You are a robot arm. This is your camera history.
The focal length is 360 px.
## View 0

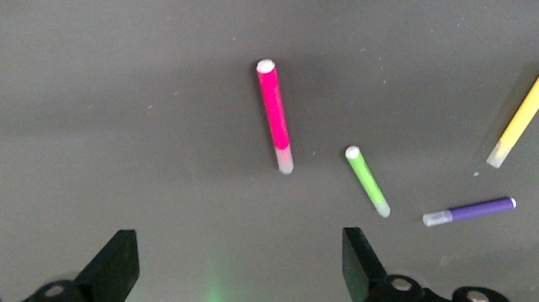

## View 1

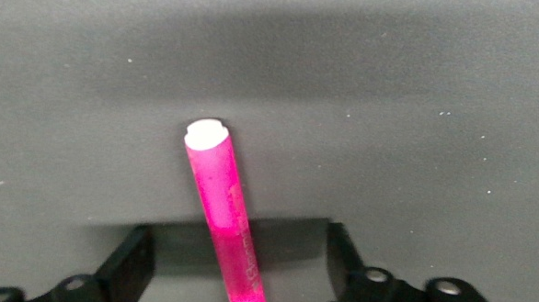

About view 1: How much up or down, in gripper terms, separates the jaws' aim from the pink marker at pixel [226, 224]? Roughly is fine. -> up by 25 millimetres
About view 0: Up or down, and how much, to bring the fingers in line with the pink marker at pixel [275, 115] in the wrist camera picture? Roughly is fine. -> up by 50 millimetres
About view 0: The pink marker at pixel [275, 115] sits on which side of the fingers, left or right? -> right
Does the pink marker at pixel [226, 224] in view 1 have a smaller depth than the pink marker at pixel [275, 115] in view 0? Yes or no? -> yes
